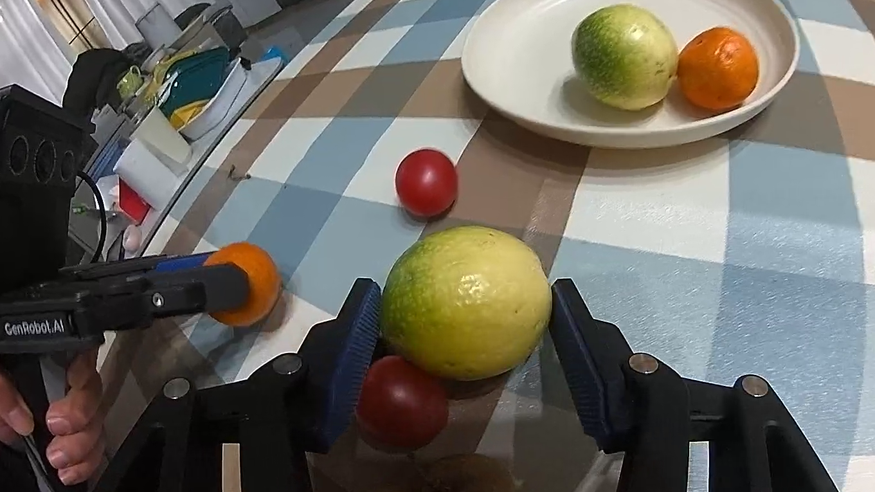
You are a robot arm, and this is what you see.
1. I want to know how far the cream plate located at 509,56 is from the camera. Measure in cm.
23.6
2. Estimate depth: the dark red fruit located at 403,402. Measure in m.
0.108
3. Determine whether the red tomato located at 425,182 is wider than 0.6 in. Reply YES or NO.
YES
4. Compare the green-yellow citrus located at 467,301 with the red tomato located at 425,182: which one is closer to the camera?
green-yellow citrus
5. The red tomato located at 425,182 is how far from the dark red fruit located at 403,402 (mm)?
93
